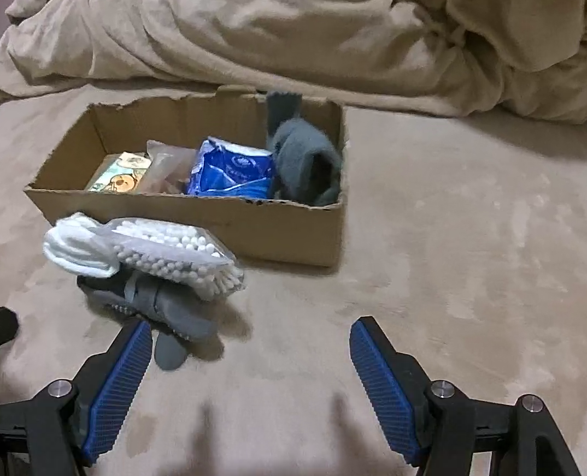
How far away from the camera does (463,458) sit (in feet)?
0.179

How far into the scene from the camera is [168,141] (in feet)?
0.995

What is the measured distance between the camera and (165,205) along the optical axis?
0.201 meters

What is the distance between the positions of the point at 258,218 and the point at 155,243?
64 mm

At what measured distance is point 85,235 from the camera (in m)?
0.169

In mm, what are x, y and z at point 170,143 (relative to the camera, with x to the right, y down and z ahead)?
(-119, -93, 305)

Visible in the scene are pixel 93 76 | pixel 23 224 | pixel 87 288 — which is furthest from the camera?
pixel 93 76

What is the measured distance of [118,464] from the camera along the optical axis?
0.529 feet

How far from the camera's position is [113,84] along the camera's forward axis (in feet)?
1.465

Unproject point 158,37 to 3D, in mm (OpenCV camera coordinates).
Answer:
(-173, -270, 365)

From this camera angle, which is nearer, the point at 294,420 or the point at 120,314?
the point at 294,420

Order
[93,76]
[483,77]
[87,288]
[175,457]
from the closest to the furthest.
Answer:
[175,457], [87,288], [483,77], [93,76]

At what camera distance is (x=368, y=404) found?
0.187 metres

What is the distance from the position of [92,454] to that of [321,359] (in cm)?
16.4

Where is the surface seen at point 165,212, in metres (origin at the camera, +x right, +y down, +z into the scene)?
(-0.082, -0.017, 0.206)

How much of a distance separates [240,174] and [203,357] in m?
0.128

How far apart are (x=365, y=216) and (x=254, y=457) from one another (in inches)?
7.85

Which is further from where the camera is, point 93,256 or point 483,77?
point 483,77

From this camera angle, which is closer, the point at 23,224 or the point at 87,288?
the point at 87,288

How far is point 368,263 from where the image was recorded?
24.7cm

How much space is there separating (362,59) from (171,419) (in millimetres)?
387

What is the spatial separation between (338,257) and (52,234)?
192 millimetres

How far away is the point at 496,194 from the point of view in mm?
293
